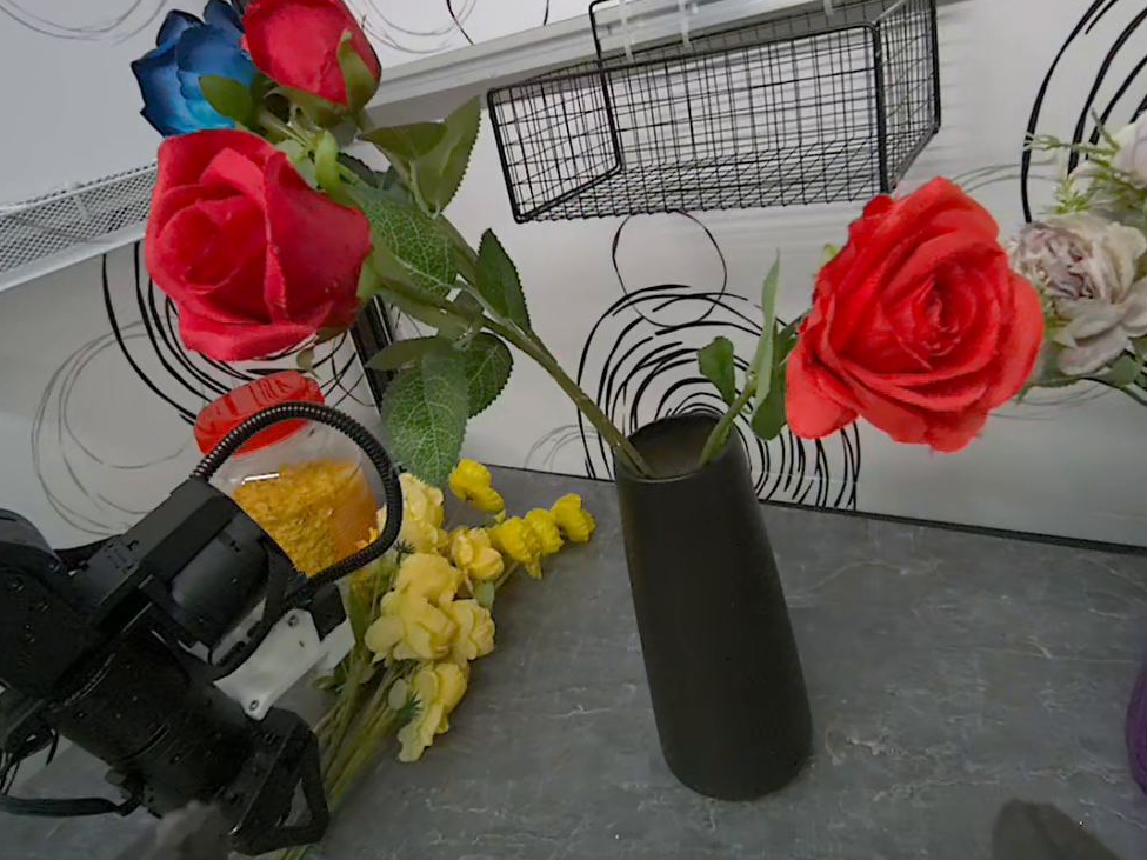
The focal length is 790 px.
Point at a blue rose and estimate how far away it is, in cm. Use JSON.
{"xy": [201, 47], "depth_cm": 34.1}
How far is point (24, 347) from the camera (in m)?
0.696
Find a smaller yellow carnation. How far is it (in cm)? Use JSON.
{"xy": [491, 498], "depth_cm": 78.6}
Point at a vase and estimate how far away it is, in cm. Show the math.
Location: (702, 566)
Edges: (671, 418), (749, 798)
Size in pixels = sqrt((749 - 671)**2 + (798 - 418)**2) = 388 px
Real size ~ 21.9 cm
Depth = focal length * real size / size in pixels = 790 * 21.9 / 388 = 44.6 cm
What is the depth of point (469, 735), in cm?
58.1
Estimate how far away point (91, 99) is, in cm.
73.2
